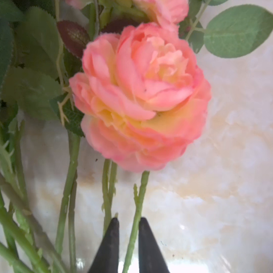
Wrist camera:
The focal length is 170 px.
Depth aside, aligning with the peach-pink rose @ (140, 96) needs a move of 0.6 cm to the right and 6.9 cm up.
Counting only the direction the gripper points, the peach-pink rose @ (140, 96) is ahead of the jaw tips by 0.6 cm.
